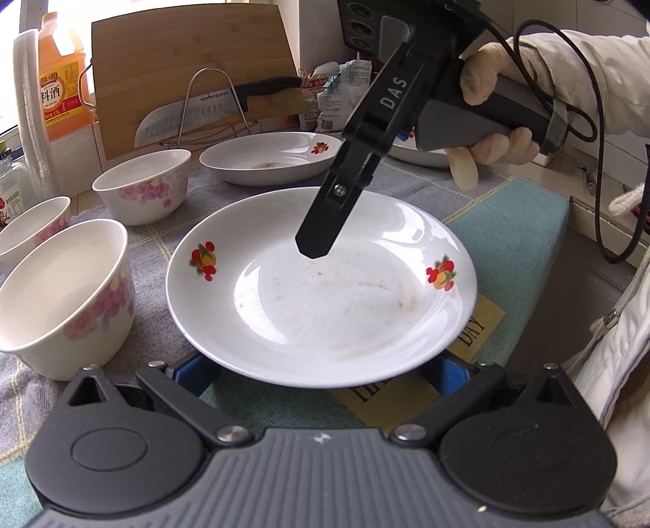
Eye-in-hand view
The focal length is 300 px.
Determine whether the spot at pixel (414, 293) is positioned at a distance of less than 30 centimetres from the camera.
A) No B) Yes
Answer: B)
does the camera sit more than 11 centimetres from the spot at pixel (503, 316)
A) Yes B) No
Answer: A)
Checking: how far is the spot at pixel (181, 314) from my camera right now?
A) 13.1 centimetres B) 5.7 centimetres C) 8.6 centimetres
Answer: A)
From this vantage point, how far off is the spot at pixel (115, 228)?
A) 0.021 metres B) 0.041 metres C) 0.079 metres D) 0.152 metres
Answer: D)
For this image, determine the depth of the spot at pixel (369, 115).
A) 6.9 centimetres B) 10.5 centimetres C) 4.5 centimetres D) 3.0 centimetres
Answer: B)
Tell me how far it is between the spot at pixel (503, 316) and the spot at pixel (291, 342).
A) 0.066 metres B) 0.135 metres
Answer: B)
